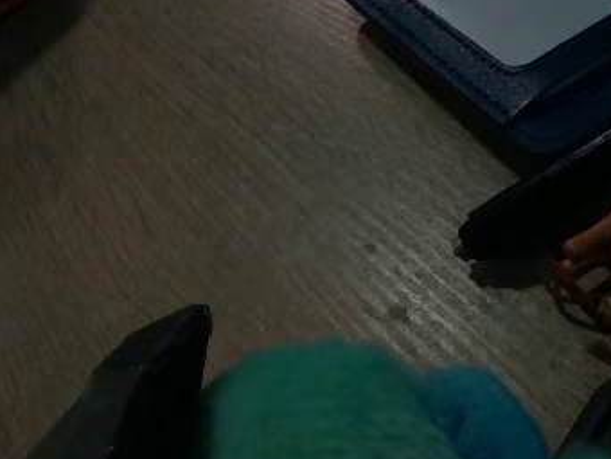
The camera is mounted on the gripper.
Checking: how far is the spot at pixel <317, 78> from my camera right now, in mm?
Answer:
roughly 203 mm
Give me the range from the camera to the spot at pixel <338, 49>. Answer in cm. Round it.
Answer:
roughly 21 cm
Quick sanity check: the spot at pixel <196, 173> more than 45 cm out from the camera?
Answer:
no
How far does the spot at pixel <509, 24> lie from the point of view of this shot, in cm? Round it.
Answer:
roughly 16 cm
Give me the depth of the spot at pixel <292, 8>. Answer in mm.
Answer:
roughly 227 mm
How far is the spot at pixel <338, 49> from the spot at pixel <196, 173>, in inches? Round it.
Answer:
roughly 2 in
